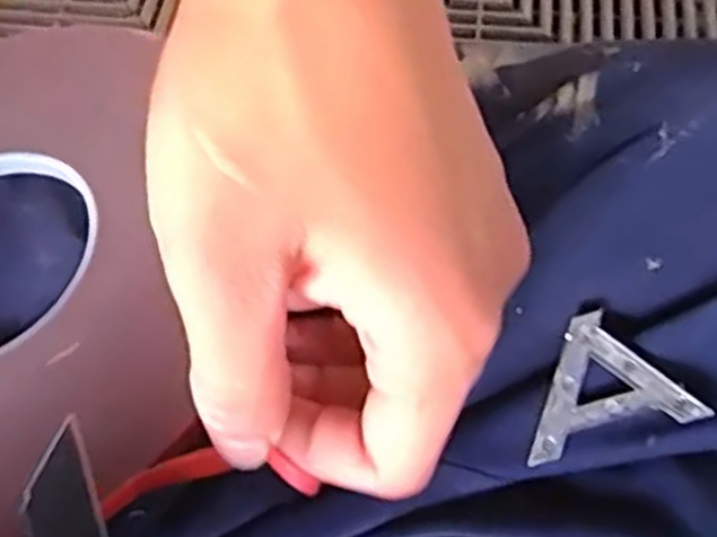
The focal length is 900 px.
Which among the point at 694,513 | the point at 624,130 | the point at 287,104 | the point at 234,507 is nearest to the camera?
the point at 287,104

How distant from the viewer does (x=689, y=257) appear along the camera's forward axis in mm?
247

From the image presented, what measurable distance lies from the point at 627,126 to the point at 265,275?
0.438 ft

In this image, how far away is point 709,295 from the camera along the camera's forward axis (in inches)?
9.69

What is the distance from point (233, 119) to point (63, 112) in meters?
0.162

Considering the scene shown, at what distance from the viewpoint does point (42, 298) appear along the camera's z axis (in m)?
0.266

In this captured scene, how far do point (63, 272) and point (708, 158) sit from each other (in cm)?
18.7

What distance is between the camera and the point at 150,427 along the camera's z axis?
0.223m

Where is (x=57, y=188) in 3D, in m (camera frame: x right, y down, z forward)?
(-0.098, -0.026, 0.287)

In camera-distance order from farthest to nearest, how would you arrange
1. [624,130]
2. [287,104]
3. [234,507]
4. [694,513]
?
1. [234,507]
2. [624,130]
3. [694,513]
4. [287,104]

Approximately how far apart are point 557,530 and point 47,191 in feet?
0.609

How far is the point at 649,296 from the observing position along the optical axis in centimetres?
24.9

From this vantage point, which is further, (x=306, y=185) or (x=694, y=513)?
(x=694, y=513)

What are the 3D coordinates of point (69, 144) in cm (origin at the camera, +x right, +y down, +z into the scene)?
(-9.4, -4.0, 28.7)

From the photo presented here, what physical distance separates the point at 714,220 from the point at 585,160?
37mm

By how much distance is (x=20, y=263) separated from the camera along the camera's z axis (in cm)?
27.1

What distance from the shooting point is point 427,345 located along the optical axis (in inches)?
6.83

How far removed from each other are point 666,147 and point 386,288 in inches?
4.64

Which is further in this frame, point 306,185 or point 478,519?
point 478,519

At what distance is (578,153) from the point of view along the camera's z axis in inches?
9.96

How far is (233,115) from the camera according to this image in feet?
0.505

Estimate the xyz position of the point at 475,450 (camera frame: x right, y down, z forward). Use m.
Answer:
(0.032, 0.050, 0.247)

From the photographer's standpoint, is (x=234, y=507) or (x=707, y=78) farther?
(x=234, y=507)
